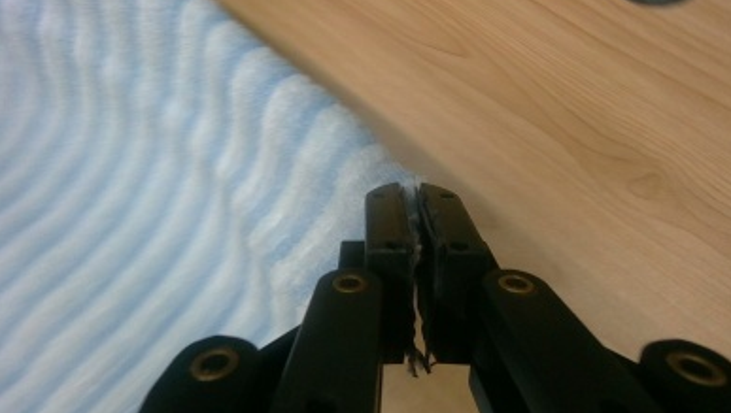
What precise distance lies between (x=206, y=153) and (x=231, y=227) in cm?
3.9

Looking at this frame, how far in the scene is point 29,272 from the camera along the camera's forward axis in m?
0.196

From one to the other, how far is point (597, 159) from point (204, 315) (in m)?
0.192

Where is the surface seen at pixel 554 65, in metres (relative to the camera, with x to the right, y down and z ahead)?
(0.096, -0.072, 0.206)

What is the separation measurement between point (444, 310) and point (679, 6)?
0.229m

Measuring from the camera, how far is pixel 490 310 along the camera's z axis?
0.069 metres

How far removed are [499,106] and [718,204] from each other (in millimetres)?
104

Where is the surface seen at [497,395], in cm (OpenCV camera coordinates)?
(2.2, 3.2, 6.9)

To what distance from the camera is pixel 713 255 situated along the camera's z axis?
0.172 meters

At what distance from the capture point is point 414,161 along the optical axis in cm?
20.0

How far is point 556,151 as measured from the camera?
7.60 inches

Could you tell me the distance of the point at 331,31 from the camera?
0.228 m

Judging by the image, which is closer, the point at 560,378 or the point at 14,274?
the point at 560,378

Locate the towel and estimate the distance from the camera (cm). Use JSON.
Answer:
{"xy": [155, 193], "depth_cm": 20.0}

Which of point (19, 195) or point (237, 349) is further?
point (19, 195)

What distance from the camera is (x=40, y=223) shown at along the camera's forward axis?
20.3 centimetres

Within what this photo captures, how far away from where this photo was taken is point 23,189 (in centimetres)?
20.8

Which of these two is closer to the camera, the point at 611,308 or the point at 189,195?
the point at 611,308
